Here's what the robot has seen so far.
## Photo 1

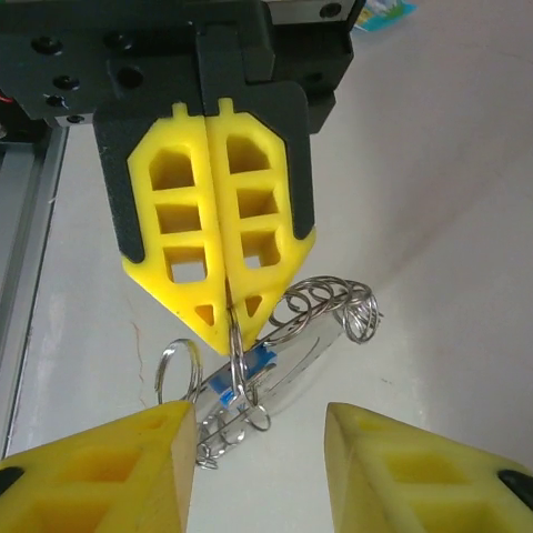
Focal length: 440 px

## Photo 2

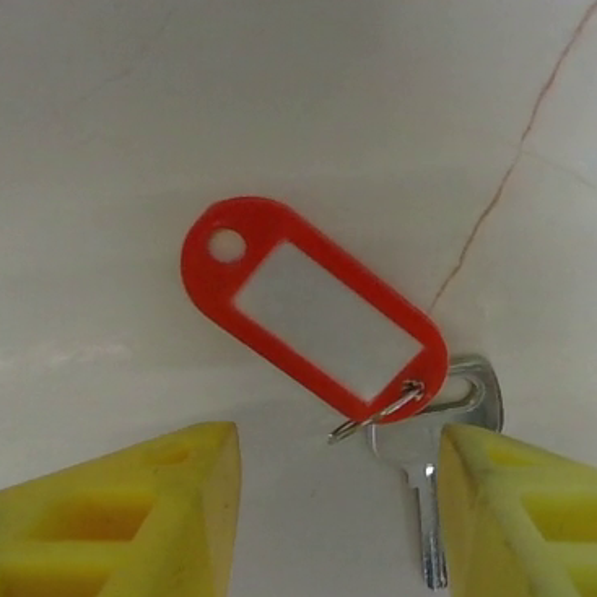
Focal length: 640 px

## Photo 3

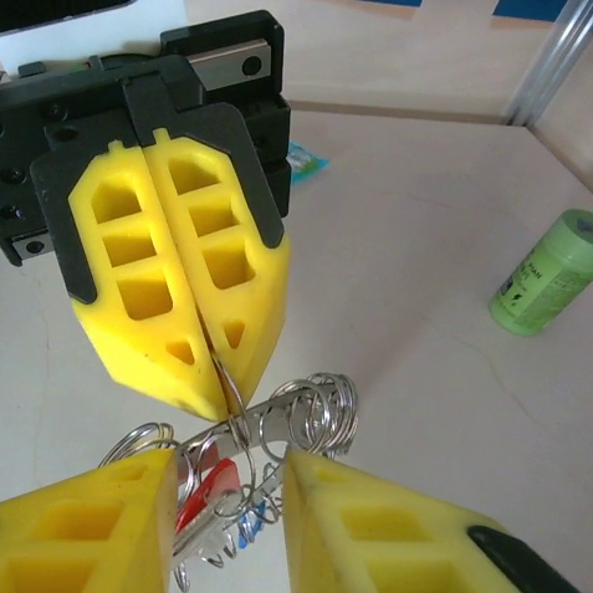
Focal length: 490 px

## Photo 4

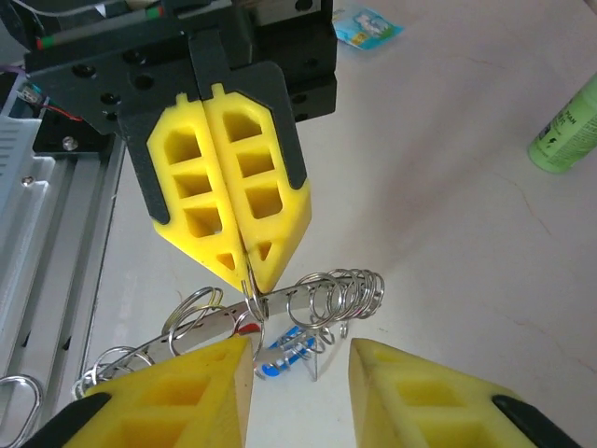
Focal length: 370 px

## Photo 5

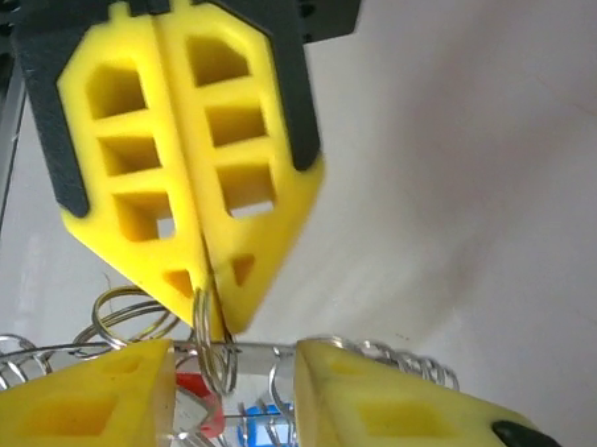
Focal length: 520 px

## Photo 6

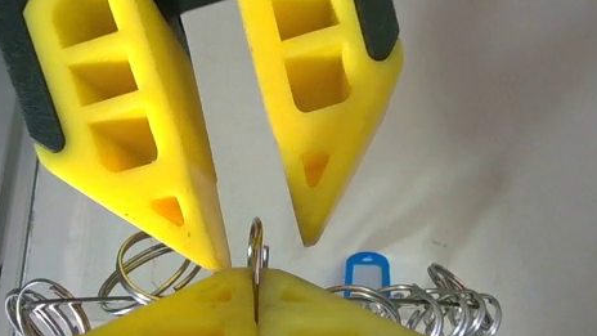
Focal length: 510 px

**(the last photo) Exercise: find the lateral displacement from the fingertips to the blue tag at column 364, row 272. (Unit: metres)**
About 0.058 m right.

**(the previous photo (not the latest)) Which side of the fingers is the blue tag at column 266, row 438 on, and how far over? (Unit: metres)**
Looks like 0.015 m right.

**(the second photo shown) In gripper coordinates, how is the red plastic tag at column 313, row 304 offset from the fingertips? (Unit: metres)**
Head 0.005 m left, 0.013 m up and 0.019 m forward.

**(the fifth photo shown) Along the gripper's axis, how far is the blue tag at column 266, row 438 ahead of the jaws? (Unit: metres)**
0.100 m ahead.

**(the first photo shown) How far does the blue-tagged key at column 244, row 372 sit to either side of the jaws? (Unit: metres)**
For the blue-tagged key at column 244, row 372: 0.005 m left.

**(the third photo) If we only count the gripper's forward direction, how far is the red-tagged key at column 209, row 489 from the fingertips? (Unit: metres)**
0.005 m along the approach axis.

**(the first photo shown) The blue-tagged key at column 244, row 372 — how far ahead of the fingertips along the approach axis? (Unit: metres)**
Something like 0.023 m.

